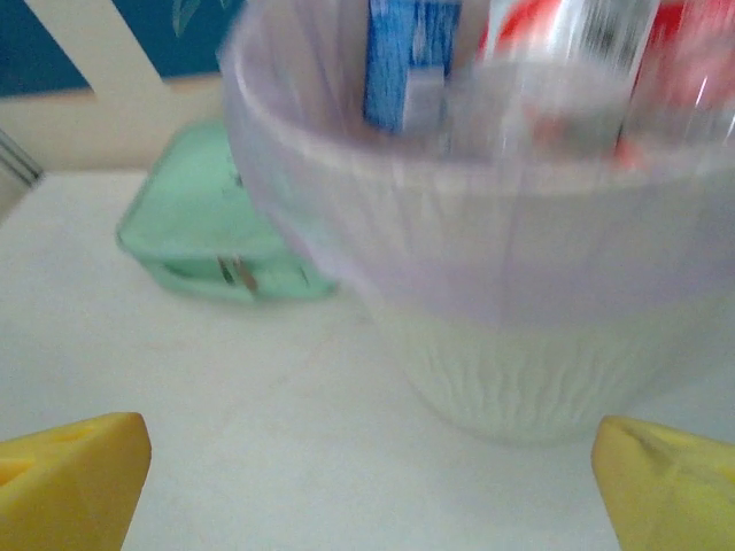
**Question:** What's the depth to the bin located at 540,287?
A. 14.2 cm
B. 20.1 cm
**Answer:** A. 14.2 cm

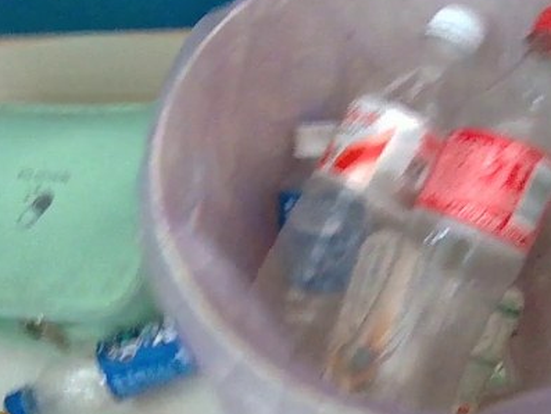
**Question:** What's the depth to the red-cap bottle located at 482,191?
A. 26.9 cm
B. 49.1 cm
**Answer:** A. 26.9 cm

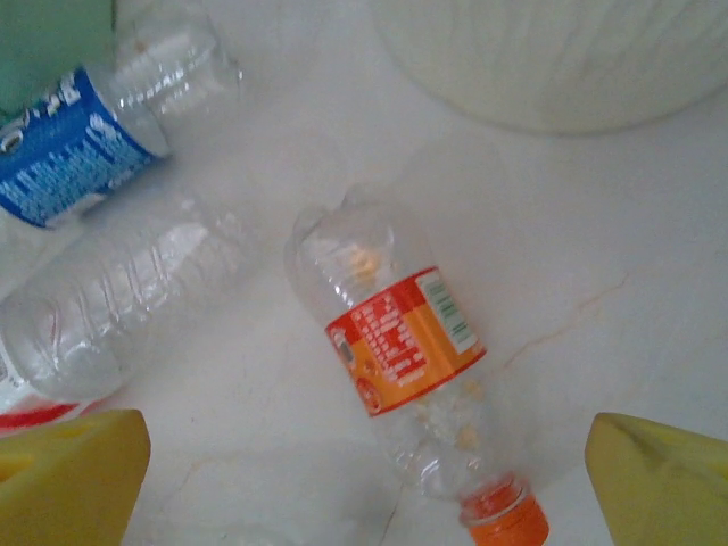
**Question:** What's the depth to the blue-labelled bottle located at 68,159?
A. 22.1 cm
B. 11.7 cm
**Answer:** A. 22.1 cm

